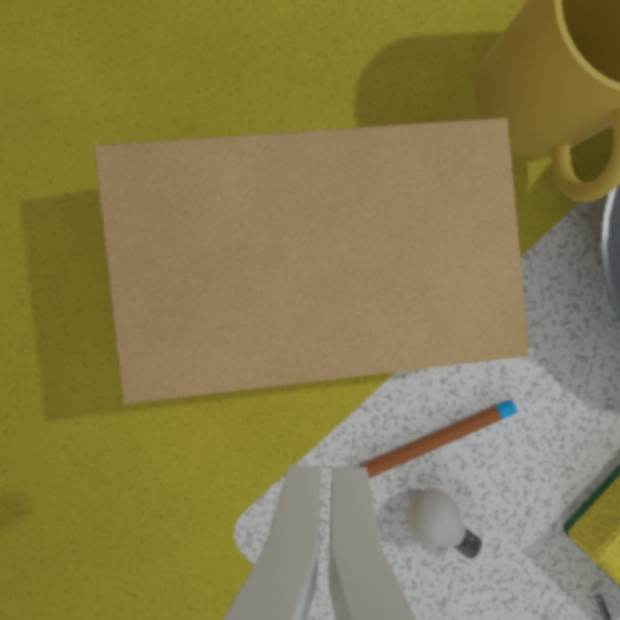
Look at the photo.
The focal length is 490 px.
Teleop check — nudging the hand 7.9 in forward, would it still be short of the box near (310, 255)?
Nope.
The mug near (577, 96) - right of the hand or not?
Yep.
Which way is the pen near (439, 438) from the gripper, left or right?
Right, I think.
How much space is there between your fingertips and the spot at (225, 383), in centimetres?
Distance is 11.0 cm.
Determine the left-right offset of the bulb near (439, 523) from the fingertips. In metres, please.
For the bulb near (439, 523): 0.058 m right.
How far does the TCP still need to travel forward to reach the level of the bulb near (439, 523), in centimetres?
The bulb near (439, 523): 11.6 cm.
